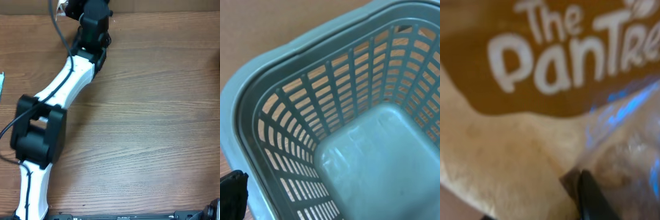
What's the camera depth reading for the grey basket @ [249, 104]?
about 20.4 centimeters
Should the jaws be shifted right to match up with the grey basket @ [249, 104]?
no
